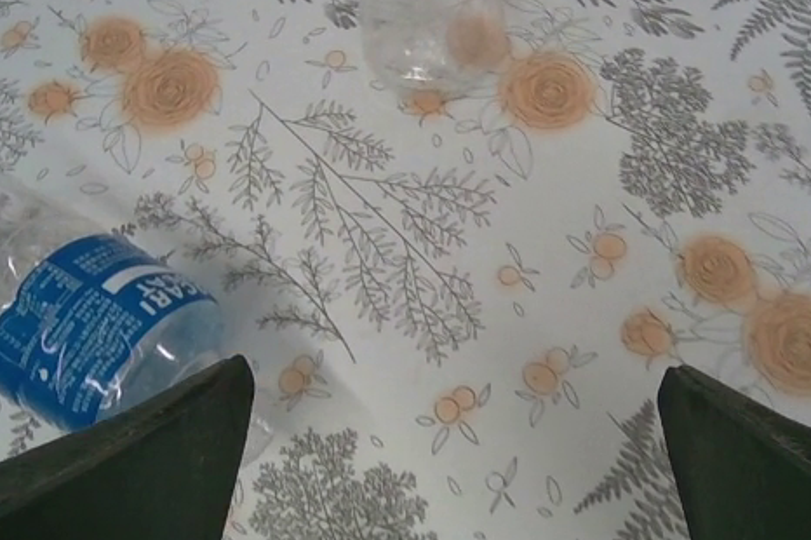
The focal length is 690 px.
Ignoring sideways offset, the bottle @ (44, 302) is ahead of the fingertips along the gripper's axis by 2.1 inches.
The TCP must translate sideways to align with the shiny blue label, by 4.6 inches left.
Aligning the TCP with the bottle @ (44, 302) requires a shift to the left.
The gripper's remaining advance to be level with the shiny blue label is 2.0 inches.
